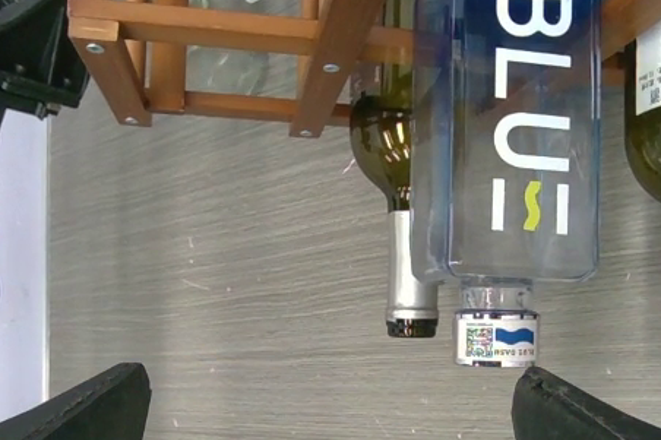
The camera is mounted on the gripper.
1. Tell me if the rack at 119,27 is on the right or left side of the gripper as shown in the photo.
Left.
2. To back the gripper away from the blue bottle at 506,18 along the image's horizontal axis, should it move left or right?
Left.
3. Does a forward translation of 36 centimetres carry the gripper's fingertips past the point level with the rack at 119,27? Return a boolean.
True
